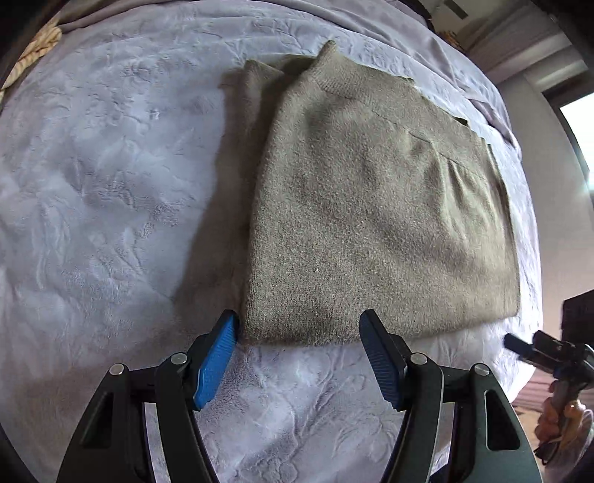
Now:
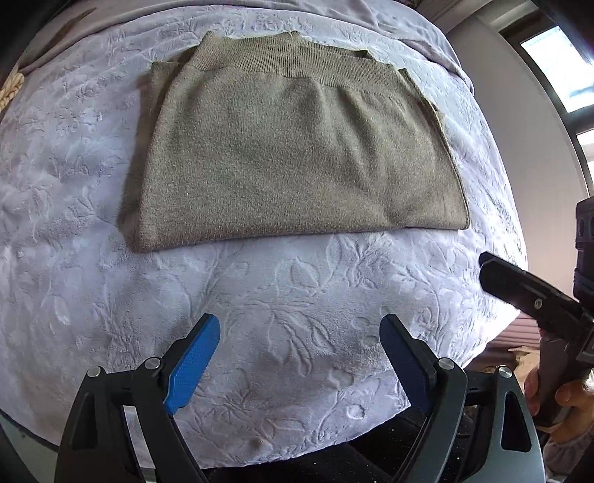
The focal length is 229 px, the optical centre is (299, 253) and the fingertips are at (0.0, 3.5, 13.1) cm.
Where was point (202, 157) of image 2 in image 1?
[334, 219]
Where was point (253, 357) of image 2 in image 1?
[352, 464]
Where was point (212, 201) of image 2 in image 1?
[346, 287]
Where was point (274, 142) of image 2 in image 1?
[409, 220]
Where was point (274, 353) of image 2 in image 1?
[372, 456]
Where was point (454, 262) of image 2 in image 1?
[502, 353]
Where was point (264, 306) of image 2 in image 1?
[374, 419]
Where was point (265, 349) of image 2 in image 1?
[365, 455]
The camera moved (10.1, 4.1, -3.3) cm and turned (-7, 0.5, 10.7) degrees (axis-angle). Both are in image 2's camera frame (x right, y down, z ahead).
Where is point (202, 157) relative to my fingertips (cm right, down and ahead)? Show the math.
In image 1: (334, 219)
Lens distortion: too large to triangulate
Depth by eye ≈ 17.6 cm
Right of the camera ≈ -8.5 cm
Down from the camera ≈ -8.4 cm
Offset = (right, down, depth) - fingertips = (-8.5, -8.4, 17.6) - (0.0, 3.5, 13.1) = (-8.5, -11.9, 4.5) cm
Between the fingers? no
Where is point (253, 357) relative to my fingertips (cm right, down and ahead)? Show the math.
In image 1: (352, 464)
Lens distortion: too large to triangulate
Depth by eye ≈ 16.8 cm
Right of the camera ≈ -3.7 cm
Down from the camera ≈ 8.4 cm
Offset = (right, down, depth) - fingertips = (-3.7, 8.4, 16.8) - (0.0, 3.5, 13.1) = (-3.7, 4.9, 3.7) cm
Between the fingers? no
